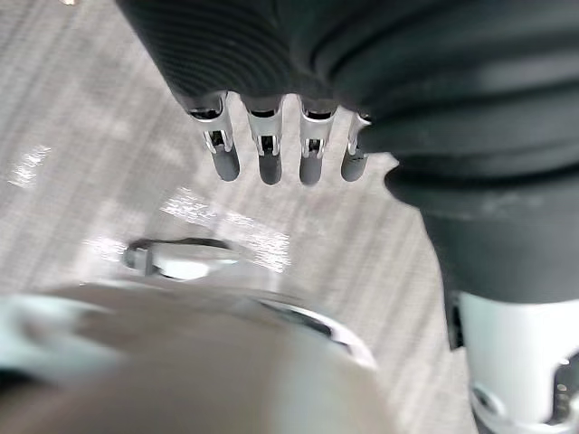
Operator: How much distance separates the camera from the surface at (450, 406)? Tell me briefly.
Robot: From where the picture was taken, the surface at (450, 406) is about 67 centimetres away.
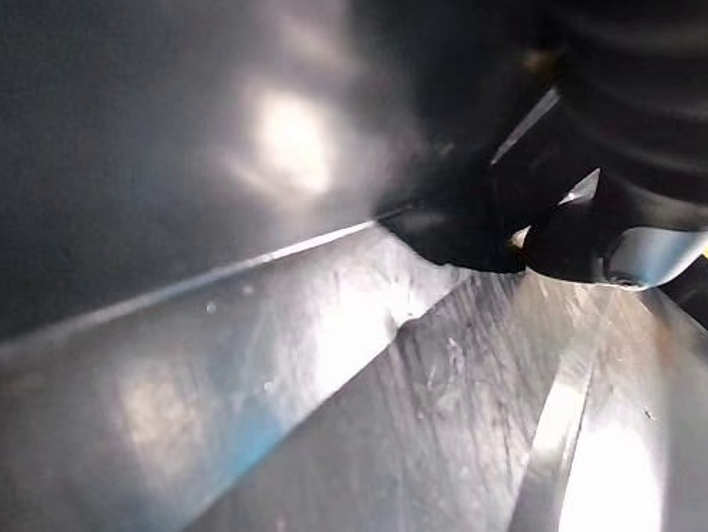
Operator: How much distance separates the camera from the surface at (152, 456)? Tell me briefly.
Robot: From where the picture was taken, the surface at (152, 456) is about 5 centimetres away.
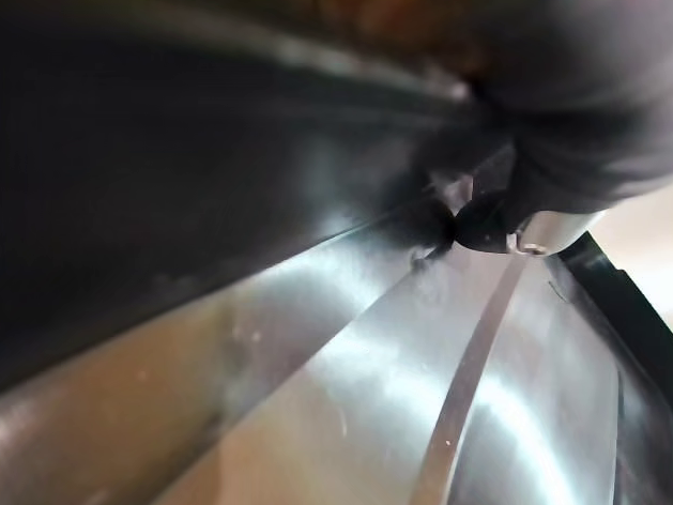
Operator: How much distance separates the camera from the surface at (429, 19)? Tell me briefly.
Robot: From where the picture was taken, the surface at (429, 19) is about 5 centimetres away.
